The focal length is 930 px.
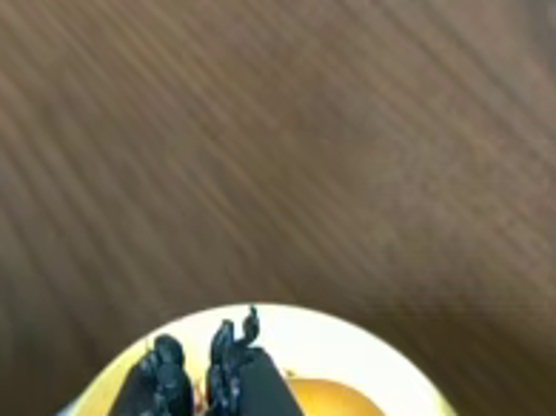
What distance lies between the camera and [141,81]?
0.39 metres

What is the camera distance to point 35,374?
349mm

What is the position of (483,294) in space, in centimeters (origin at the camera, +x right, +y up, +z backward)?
(7.2, -3.0, -34.6)

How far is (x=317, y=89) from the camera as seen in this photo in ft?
1.24

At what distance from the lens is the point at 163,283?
357 mm

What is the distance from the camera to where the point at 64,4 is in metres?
0.40

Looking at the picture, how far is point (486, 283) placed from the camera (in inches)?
13.67

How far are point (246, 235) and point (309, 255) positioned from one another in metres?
0.03

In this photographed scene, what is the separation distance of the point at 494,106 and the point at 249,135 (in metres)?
0.10

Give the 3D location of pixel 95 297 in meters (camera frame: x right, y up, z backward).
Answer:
(-0.071, -0.034, -0.357)

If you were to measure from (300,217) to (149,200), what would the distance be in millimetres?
60

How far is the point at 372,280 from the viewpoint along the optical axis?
35.1 cm

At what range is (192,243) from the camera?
14.22 inches

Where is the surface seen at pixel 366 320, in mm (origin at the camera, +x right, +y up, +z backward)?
(31, -40, -346)

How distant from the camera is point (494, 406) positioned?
33.4 cm
